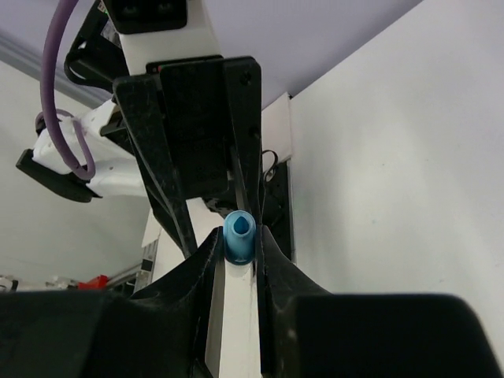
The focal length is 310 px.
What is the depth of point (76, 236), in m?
1.110
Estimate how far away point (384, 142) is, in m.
0.433
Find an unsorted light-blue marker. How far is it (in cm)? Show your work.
Position in the image: (239, 224)
Opposite edges: (239, 210), (239, 264)
Span in pixels = 264 - 210 = 54 px
True span ≈ 2.2 cm
Depth = focal length * true span / span in pixels = 310 * 2.2 / 54 = 12.6 cm
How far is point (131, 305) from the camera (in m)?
0.039
